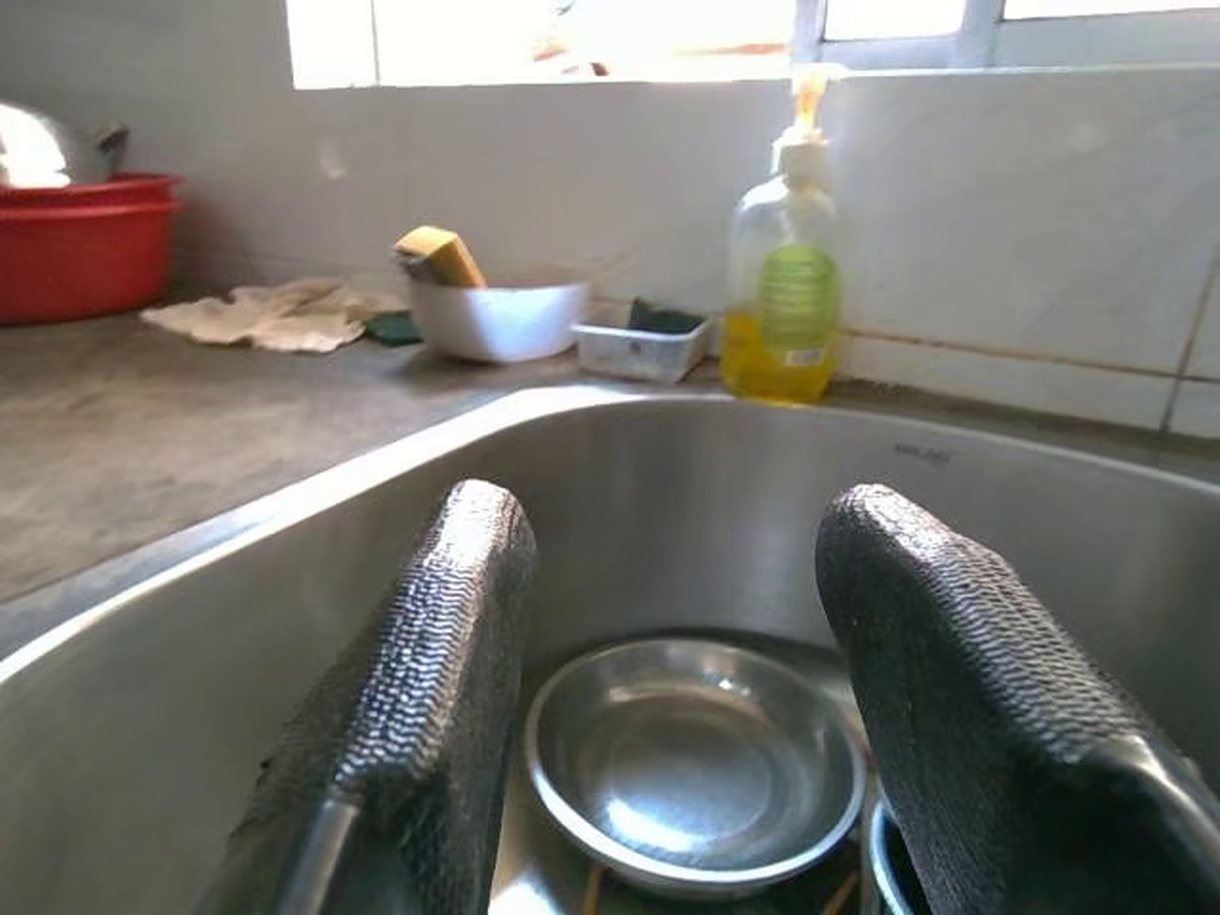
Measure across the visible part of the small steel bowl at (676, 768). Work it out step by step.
True span ≈ 17.7 cm
Opposite edges: (528, 768), (862, 768)
Apparent span = 862 - 528 = 334 px
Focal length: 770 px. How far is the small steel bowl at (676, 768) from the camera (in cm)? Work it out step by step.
Distance = focal length * true span / apparent span = 770 * 17.7 / 334 = 40.8 cm
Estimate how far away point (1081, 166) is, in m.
0.42
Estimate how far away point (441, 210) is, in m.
0.65
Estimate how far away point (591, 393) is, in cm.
48.0
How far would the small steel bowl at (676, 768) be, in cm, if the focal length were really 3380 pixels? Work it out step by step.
Distance = focal length * true span / apparent span = 3380 * 17.7 / 334 = 179.1 cm
